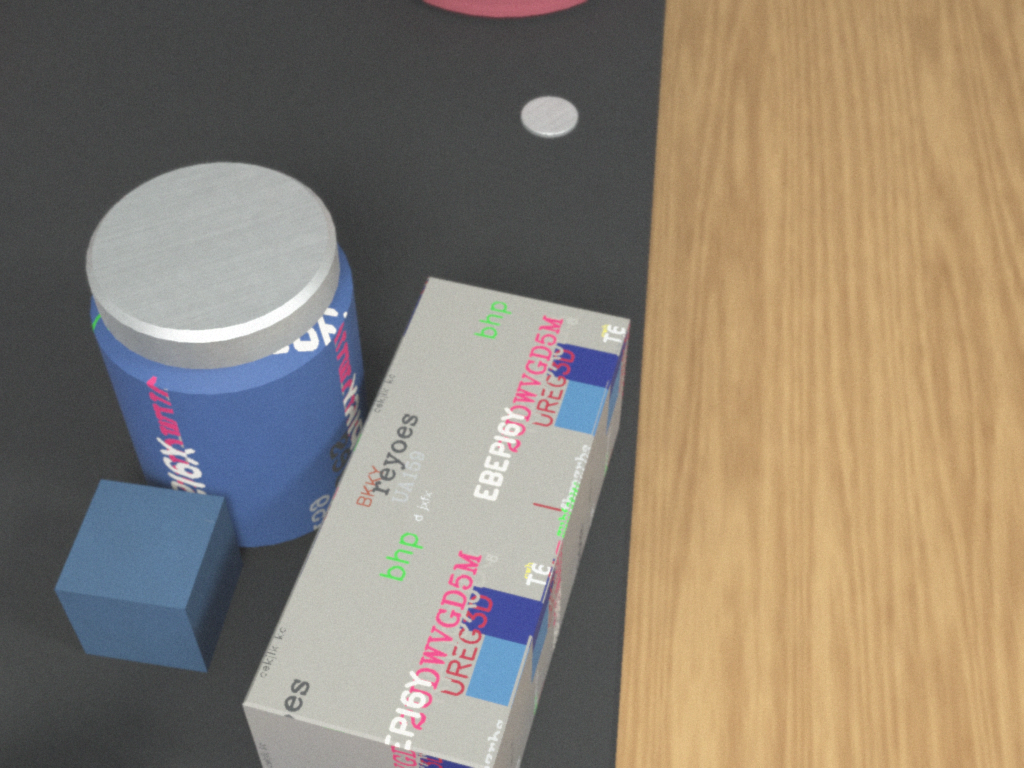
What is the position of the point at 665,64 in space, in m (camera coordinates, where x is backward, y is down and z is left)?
(-1.705, -0.385, -0.185)

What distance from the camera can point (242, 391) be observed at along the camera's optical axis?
37.6 cm

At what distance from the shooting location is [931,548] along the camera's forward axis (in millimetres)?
1280

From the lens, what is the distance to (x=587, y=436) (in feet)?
1.305

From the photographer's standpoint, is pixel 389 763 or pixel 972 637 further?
pixel 972 637

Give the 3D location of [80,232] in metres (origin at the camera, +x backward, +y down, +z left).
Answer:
(-0.526, -0.056, 0.160)

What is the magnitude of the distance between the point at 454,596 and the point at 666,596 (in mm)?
906

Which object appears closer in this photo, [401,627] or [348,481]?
[401,627]

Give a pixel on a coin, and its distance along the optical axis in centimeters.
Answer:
[549, 117], 56.3 centimeters

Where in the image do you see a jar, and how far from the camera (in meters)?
[232,342], 0.364 meters

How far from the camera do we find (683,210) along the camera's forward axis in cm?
155.0

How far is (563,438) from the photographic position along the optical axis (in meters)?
0.397

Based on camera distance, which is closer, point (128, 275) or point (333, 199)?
point (128, 275)

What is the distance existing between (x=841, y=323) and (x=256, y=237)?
1141mm

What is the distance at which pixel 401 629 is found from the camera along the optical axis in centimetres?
36.0

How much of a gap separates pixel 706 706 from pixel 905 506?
28.4cm

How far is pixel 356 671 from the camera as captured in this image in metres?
0.352

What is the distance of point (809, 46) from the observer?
5.665ft

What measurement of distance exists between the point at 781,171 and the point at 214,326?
1.303 m
